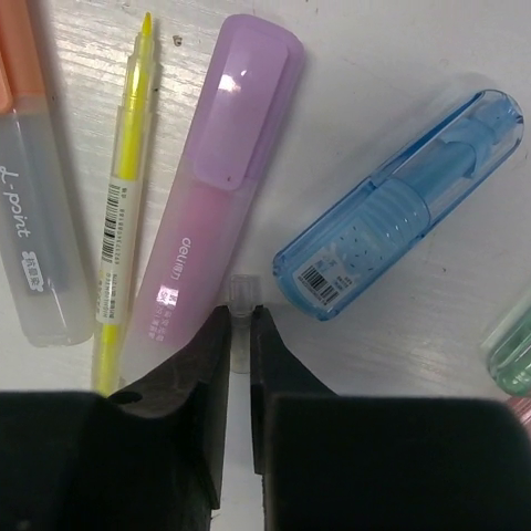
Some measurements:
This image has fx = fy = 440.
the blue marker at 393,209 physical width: 24 millimeters.
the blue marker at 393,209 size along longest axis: 84 millimeters.
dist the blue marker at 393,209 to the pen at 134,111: 80 millimeters.
